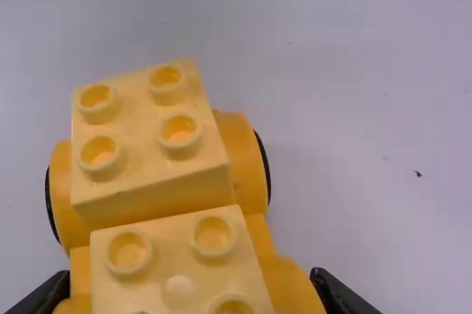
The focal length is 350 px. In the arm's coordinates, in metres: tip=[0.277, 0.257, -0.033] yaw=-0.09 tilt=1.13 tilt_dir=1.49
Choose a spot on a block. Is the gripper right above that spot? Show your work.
Block: at (181, 300)
Going straight down, the gripper lands at: (193, 290)
Offset right in the image ≈ -0.002 m
Offset up in the image ≈ -0.012 m
Image right, in the arm's axes = (cos(yaw), sin(yaw)) = (cos(-0.09), sin(-0.09)) = (0.996, -0.090)
Image up, in the arm's axes = (-sin(yaw), cos(yaw)) = (0.090, 0.996)
Move = offset right × image right + offset up × image up = -0.002 × (0.996, -0.090) + (-0.012) × (0.090, 0.996) = (-0.003, -0.012) m
New position = tip + move = (0.277, 0.257) + (-0.003, -0.012) = (0.274, 0.245) m
Distance to move = √((-0.003)² + (-0.012)²) = 0.012 m
Lined up (within 0.02 m)? 0.012 < 0.02, so yes
